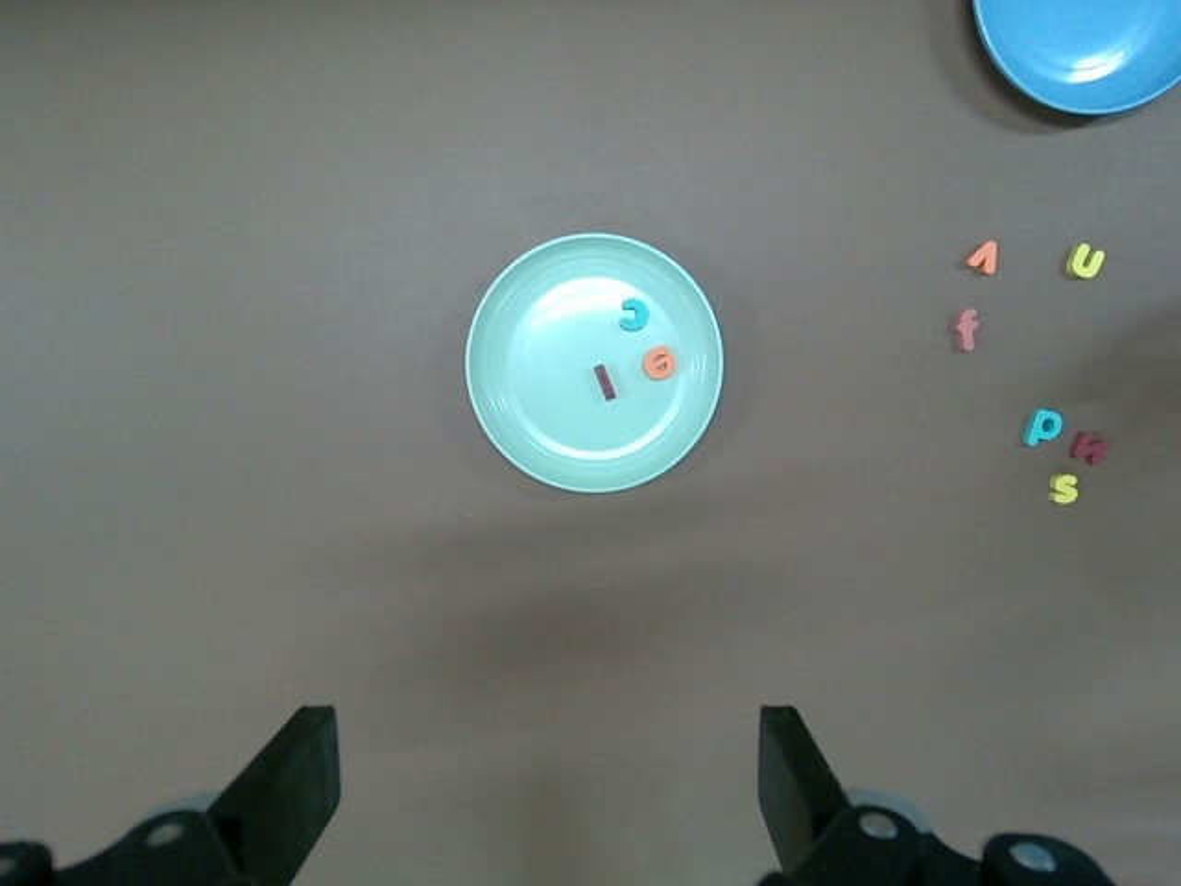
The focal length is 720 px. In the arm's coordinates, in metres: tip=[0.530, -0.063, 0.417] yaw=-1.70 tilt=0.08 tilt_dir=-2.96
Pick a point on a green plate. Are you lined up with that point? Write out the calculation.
Green plate: pixel (567, 401)
Spot straight below the gripper: (570, 442)
Gap right in the image ~ -0.001 m
Gap up in the image ~ 0.033 m
Image right, in the arm's axes = (cos(yaw), sin(yaw)) = (cos(-1.70), sin(-1.70)) = (-0.129, -0.992)
Image up, in the arm's axes = (-sin(yaw), cos(yaw)) = (0.992, -0.129)
Move = gap right * image right + gap up * image up = -0.001 * (-0.129, -0.992) + 0.033 * (0.992, -0.129) = (0.033, -0.003) m
Target = tip + move = (0.530, -0.063) + (0.033, -0.003) = (0.563, -0.066) m
Distance to move = sqrt(0.033**2 + (-0.003)**2) = 0.033 m
Lined up (within 0.02 m)? 0.033 >= 0.02, so no
